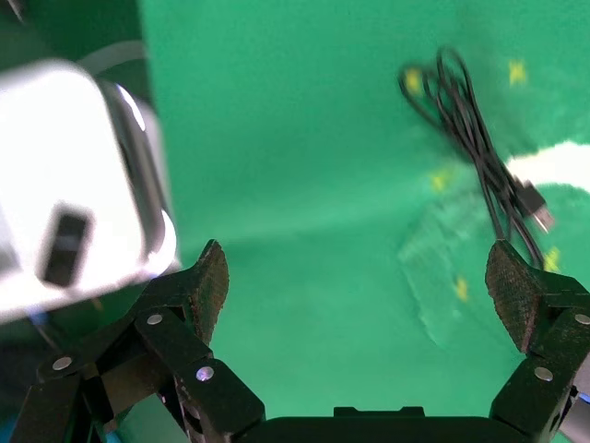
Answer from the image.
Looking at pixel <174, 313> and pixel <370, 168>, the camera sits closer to pixel <174, 313>.
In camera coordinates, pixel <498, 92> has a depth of 0.250 m.
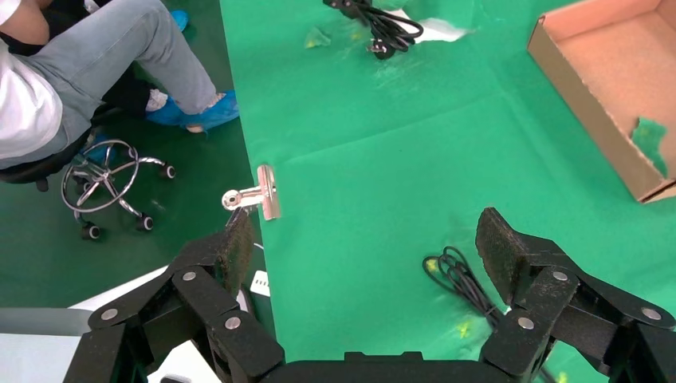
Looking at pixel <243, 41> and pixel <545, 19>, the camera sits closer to pixel <545, 19>.
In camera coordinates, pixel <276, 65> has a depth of 0.513 m.
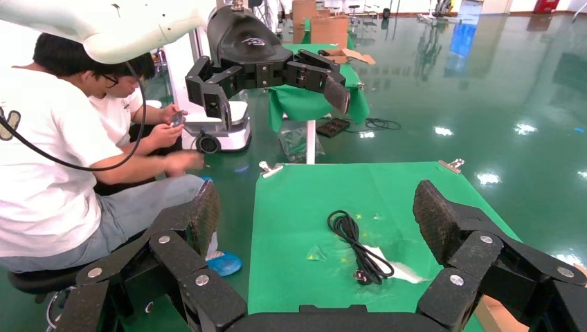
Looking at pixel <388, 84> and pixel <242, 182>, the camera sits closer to pixel <242, 182>.
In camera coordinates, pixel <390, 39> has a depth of 4.630 m.
